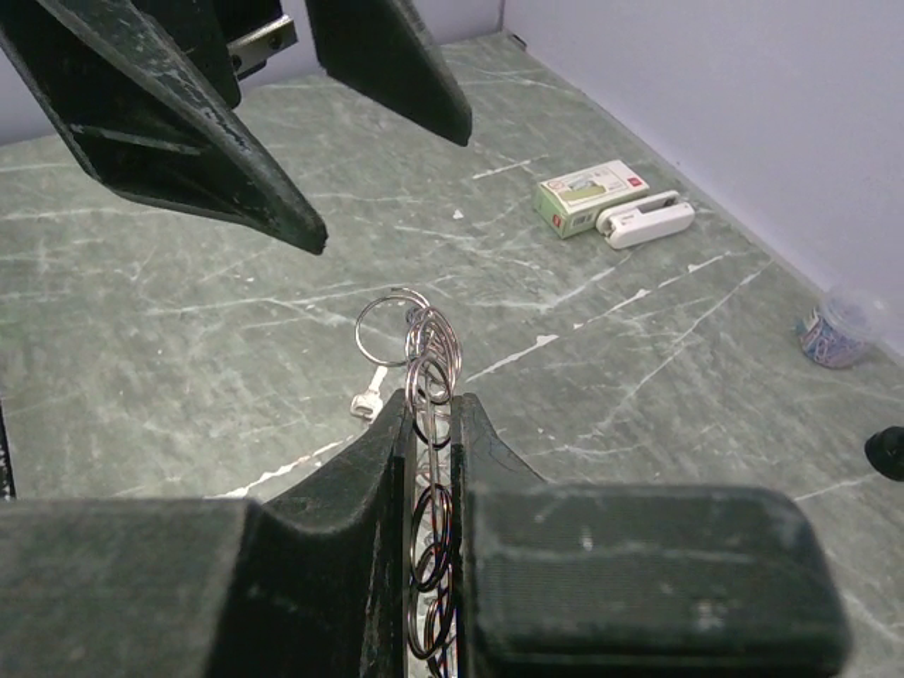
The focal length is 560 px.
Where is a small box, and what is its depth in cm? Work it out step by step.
Pixel: (569, 201)
Edge pixels: (541, 214), (642, 180)
Size in the image = √((642 − 541)² + (214 − 180)²) = 107 px
True size ≈ 11.7 cm
Distance from the camera = focal length × true size ÷ size in the image = 560 × 11.7 ÷ 107 = 61.2 cm
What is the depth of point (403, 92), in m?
0.20
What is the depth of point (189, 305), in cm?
49.8
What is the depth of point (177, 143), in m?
0.15
